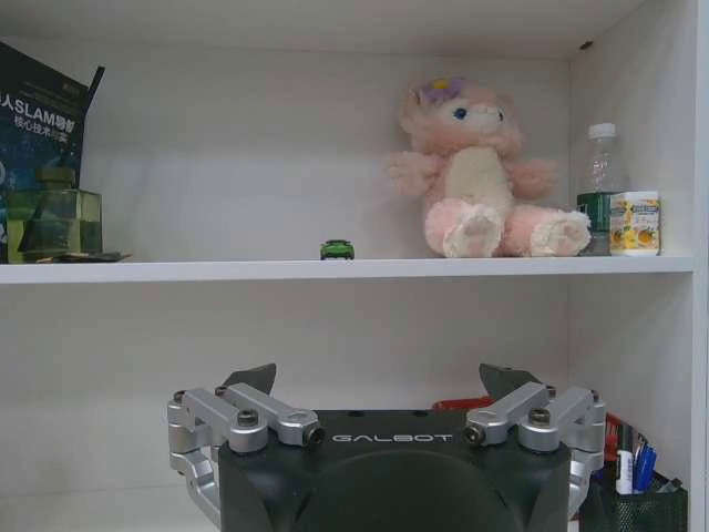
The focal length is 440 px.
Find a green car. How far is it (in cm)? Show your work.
Position in the image: (337, 249)
Opposite edges: (320, 249), (353, 249)
Size in pixels = 353 - 320 = 33 px
True size: about 3.9 cm
Depth = focal length * true size / size in pixels = 440 * 3.9 / 33 = 52.0 cm
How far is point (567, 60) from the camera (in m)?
0.709
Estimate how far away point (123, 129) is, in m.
0.645
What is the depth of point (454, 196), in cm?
57.3
